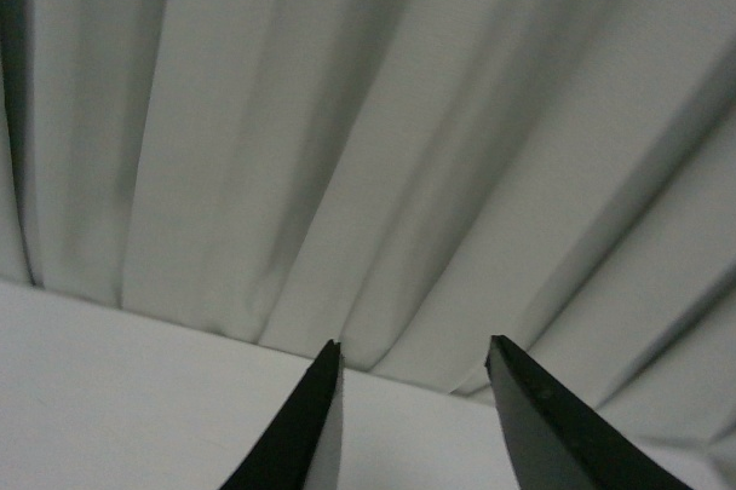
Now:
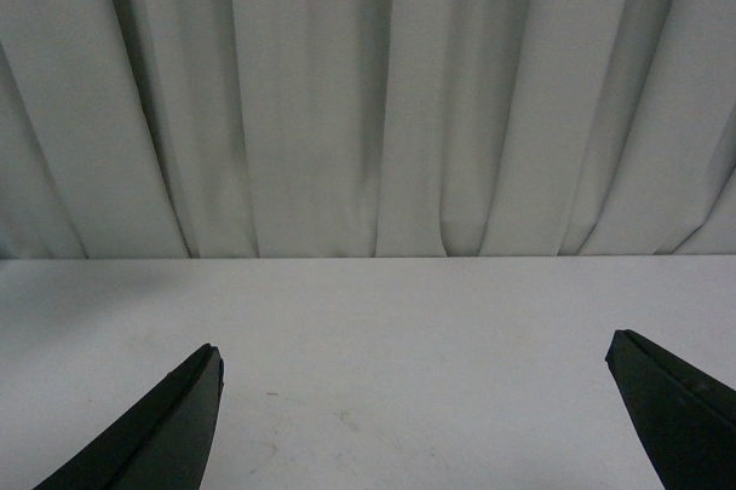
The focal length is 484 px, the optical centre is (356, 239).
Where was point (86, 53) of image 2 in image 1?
out of view
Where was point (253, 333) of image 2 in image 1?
[70, 428]
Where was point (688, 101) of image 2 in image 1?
[629, 309]
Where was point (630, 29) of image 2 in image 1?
[601, 221]
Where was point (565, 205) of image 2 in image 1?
[475, 358]
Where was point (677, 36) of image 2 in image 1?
[643, 249]
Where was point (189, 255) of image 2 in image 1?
[30, 282]
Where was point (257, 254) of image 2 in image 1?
[118, 304]
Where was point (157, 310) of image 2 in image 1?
out of view
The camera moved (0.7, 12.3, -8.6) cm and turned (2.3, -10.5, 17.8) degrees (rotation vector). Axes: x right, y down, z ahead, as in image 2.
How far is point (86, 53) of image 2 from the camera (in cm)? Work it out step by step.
Same point in image 1: out of view, so can't triangulate
Depth by eye ≈ 44.7 cm
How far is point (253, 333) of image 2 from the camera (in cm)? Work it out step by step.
Same point in image 1: (70, 428)
Lens distortion: small
Corrected for the turn = (70, 428) rotated by (-2.3, 10.5, -17.8) degrees = (242, 497)
Shift in y = 497 - 333 = 164 px
Pixels from centre = 497 - 239 = 258 px
Depth = (focal length · move down - pixels from centre · move ahead) / shift = (484 · 12.3 - 258 · (-8.6)) / 164 = (5953.2 - (-2218.8)) / 164 = 8172 / 164 = 49.8 cm
